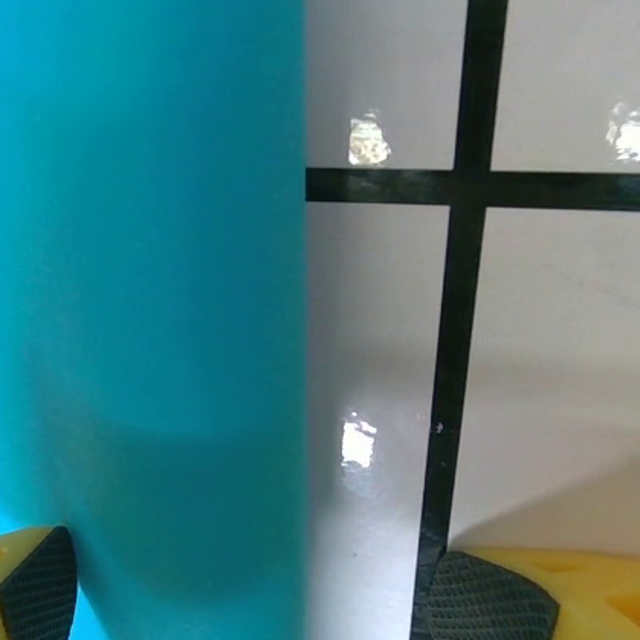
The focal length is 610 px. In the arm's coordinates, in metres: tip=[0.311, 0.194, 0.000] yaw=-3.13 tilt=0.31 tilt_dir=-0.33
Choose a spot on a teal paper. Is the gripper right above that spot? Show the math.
Teal paper: at (48, 156)
Spot straight below the gripper: (272, 554)
Gap right in the picture ≈ -0.024 m
Gap up in the picture ≈ 0.060 m
Picture right, in the arm's axes = (cos(yaw), sin(yaw)) = (cos(-3.13), sin(-3.13)) = (-1.000, -0.012)
Picture up, in the arm's axes = (-sin(yaw), cos(yaw)) = (0.012, -1.000)
Move = gap right * picture right + gap up * picture up = -0.024 * (-1.000, -0.012) + 0.060 * (0.012, -1.000) = (0.025, -0.060) m
Target = tip + move = (0.311, 0.194) + (0.025, -0.060) = (0.336, 0.134) m
Distance to move = sqrt(0.025^2 + (-0.060)^2) = 0.065 m
Lined up (within 0.02 m)? 0.065 >= 0.02, so no
